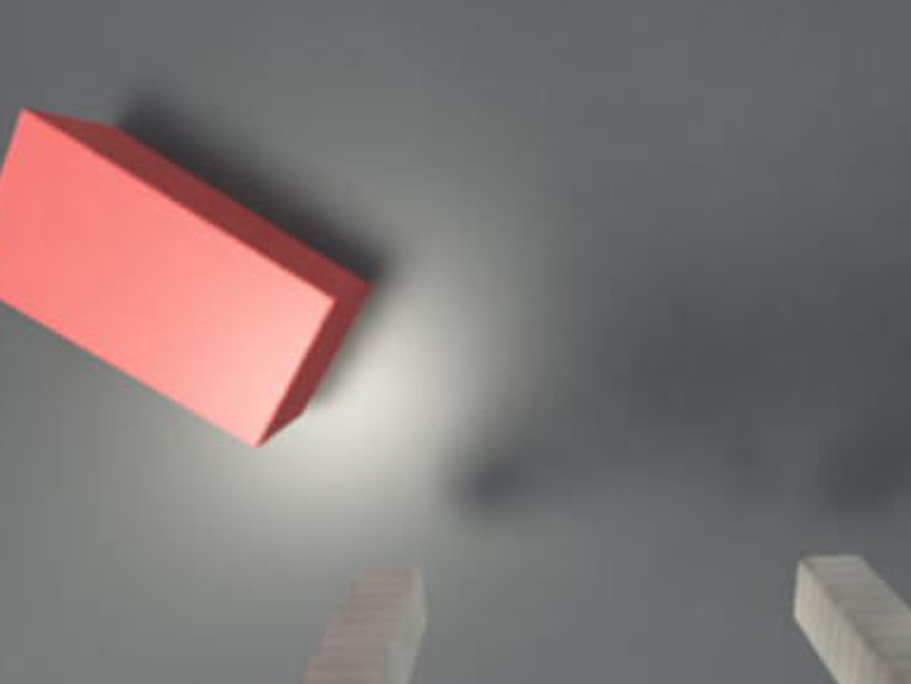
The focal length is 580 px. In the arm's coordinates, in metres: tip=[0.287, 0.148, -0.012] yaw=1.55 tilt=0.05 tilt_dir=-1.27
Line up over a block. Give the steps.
Block: pixel (162, 275)
Where the gripper would land: (601, 521)
Offset right in the picture ≈ -0.072 m
Offset up in the picture ≈ 0.055 m
Picture right, in the arm's axes = (cos(yaw), sin(yaw)) = (cos(1.55), sin(1.55)) = (0.021, 1.000)
Picture up, in the arm's axes = (-sin(yaw), cos(yaw)) = (-1.000, 0.021)
Move = offset right × picture right + offset up × picture up = -0.072 × (0.021, 1.000) + 0.055 × (-1.000, 0.021) = (-0.057, -0.071) m
Target = tip + move = (0.287, 0.148) + (-0.057, -0.071) = (0.230, 0.077) m
Distance to move = √((-0.057)² + (-0.071)²) = 0.091 m
Already lined up (within 0.02 m)? 0.091 ≥ 0.02, so no
